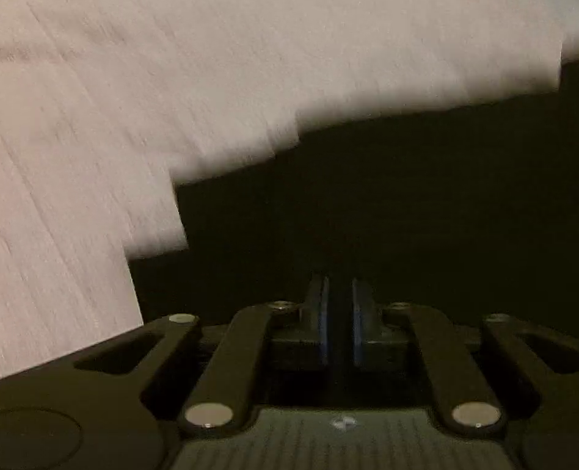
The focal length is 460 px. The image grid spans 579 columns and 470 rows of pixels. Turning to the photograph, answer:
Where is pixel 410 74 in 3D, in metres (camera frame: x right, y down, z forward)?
(0.082, -0.109, 0.294)

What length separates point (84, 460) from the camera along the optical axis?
5.5 centimetres

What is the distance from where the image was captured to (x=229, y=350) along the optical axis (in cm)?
8.8

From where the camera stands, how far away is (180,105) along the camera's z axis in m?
0.27

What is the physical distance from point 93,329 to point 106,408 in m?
0.17

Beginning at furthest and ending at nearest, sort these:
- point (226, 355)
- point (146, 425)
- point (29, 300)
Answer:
point (29, 300), point (226, 355), point (146, 425)

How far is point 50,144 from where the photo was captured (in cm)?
25.0

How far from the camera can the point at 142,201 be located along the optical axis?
0.797ft

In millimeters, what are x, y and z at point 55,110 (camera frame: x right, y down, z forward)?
(-150, -74, 258)

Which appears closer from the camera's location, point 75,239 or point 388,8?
point 75,239

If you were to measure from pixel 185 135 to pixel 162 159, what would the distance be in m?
0.02

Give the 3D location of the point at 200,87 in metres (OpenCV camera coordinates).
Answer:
(-0.057, -0.090, 0.272)

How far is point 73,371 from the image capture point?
0.07 metres

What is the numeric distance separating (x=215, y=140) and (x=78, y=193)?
86mm

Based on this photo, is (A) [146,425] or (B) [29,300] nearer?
(A) [146,425]

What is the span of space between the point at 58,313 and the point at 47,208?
60 millimetres

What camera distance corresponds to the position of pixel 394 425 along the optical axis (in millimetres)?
63

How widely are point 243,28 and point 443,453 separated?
297mm

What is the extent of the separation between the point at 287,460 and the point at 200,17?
0.994ft

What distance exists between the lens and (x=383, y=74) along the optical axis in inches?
11.46

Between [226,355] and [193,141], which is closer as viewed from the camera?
[226,355]

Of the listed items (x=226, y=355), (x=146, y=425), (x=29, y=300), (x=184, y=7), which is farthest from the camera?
(x=184, y=7)

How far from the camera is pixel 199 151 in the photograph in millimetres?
257
